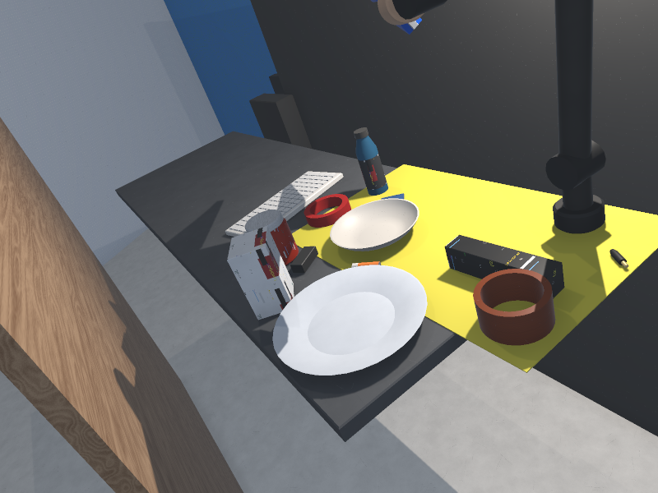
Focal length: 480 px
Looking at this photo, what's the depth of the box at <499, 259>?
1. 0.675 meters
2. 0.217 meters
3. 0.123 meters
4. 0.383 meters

1.

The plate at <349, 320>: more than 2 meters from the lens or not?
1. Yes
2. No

2.

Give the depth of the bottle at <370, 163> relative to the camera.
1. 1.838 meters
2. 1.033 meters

2.

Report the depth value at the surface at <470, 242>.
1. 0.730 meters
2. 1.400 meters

1.

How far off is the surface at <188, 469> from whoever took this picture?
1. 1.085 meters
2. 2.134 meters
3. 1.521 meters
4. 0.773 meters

4.

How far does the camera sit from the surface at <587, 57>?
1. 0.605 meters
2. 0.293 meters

1.

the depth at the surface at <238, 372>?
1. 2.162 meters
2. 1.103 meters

1.

